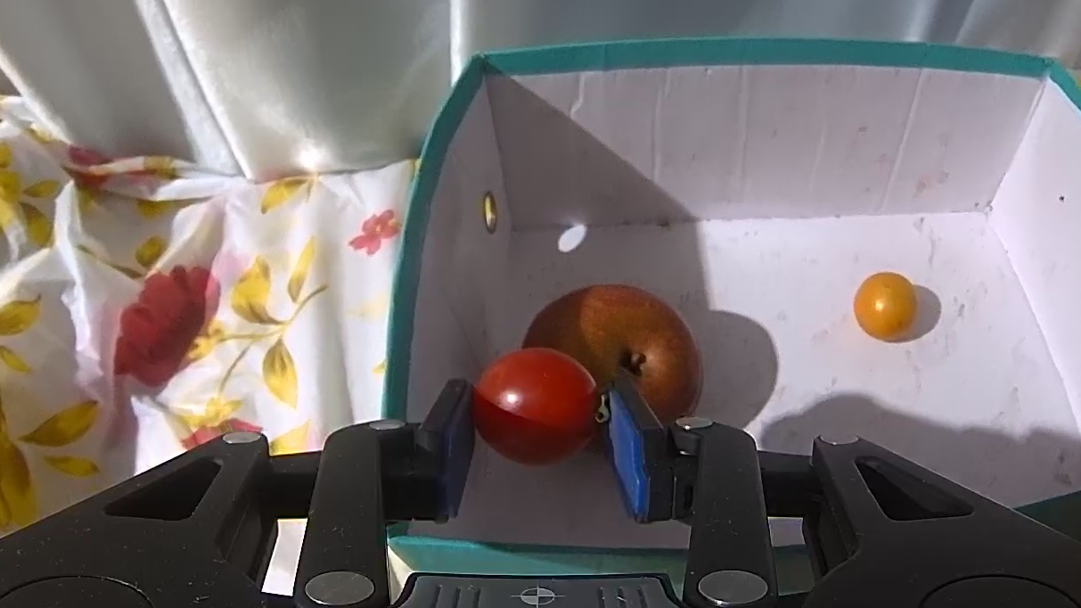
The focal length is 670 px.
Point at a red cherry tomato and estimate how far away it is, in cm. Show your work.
Position in the image: (536, 406)
Opposite edges: (530, 463), (540, 348)
Size in pixels = √((540 - 530)² + (463 - 348)²) = 115 px
Physical size ≈ 2.5 cm
Depth = focal length × physical size / size in pixels = 670 × 2.5 / 115 = 14.6 cm
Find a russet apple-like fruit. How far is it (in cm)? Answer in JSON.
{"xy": [614, 343], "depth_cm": 23.2}
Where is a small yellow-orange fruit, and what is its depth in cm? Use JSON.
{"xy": [883, 306], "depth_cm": 26.4}
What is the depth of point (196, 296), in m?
0.339
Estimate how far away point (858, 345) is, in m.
0.277
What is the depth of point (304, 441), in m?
0.269
